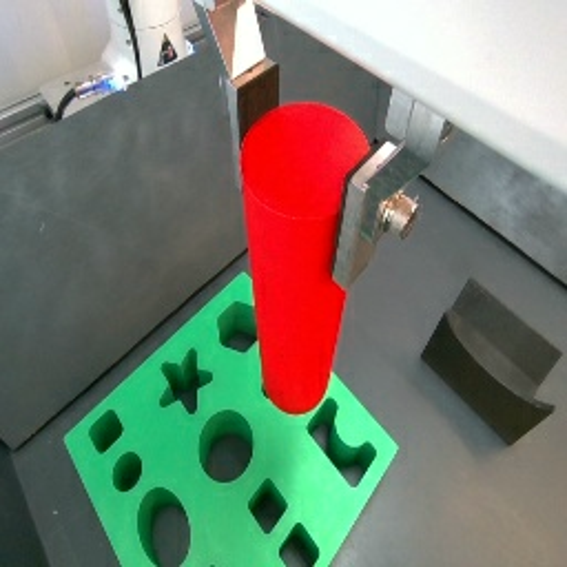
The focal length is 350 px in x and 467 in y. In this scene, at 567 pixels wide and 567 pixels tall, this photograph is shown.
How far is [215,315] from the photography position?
1.301 ft

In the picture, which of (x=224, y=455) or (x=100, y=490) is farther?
(x=224, y=455)

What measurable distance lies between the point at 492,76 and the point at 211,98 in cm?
44.6

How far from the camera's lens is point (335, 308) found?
17.4 cm

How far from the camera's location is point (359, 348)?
0.440m

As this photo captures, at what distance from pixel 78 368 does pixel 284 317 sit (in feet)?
1.055

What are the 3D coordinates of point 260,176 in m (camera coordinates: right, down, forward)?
(-0.006, -0.032, 0.135)

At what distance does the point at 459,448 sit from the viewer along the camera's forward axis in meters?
0.384

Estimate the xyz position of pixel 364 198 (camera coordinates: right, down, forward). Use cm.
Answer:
(2.9, -2.2, 11.3)

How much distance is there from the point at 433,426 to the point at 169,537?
296mm

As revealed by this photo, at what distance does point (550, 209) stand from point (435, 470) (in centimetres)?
32.1

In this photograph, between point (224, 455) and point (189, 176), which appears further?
point (189, 176)

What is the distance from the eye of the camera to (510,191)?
0.501 meters

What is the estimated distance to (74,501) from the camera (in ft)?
1.132

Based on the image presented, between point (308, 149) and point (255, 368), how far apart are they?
25.2 centimetres

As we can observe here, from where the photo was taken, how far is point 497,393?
0.368m

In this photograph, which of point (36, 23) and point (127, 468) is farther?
point (36, 23)

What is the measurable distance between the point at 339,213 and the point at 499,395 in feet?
1.112

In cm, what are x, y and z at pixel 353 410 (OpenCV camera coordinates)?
(7.7, 9.4, 34.8)

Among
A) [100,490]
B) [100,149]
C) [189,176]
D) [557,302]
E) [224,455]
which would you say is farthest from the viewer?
[557,302]

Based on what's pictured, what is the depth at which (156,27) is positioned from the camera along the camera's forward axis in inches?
22.57

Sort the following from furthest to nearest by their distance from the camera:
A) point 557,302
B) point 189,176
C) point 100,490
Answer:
point 557,302
point 189,176
point 100,490

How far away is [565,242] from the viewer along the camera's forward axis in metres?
0.472
